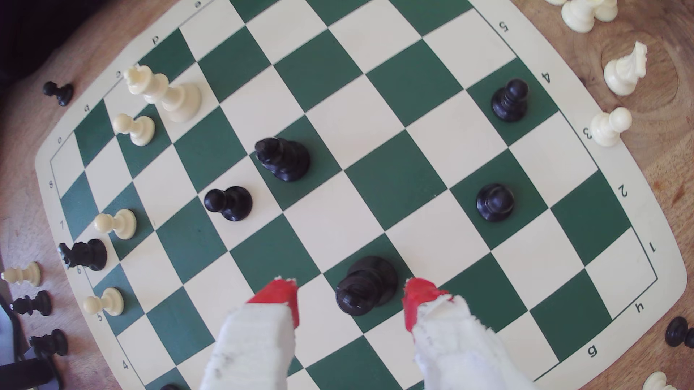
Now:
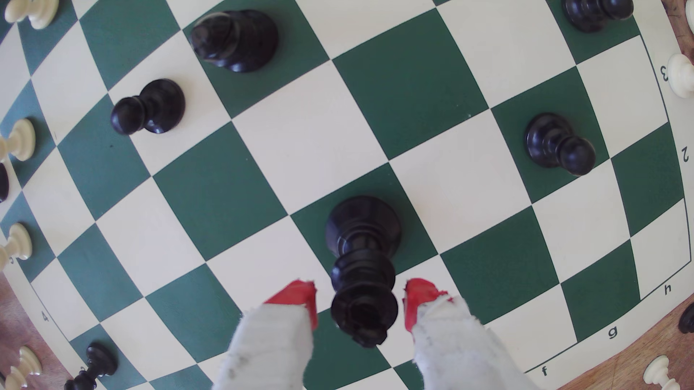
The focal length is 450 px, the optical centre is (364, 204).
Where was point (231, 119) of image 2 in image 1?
[283, 212]
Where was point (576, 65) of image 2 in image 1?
[508, 147]
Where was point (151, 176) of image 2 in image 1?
[228, 251]
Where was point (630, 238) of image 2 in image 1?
[585, 268]
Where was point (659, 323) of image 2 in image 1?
[641, 340]
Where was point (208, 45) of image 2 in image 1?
[265, 152]
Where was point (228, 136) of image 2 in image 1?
[281, 223]
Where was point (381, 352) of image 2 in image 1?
[394, 378]
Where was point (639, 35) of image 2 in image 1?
[558, 111]
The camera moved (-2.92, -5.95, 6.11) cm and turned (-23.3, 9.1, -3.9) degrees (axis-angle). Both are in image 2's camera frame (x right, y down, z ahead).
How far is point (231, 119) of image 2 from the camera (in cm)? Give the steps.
In image 1: (283, 212)
Lens distortion: too large to triangulate
Estimated depth ≈ 13.6 cm
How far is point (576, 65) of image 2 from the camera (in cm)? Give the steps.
In image 1: (508, 147)
Lens distortion: too large to triangulate
Estimated depth ≈ 13.0 cm
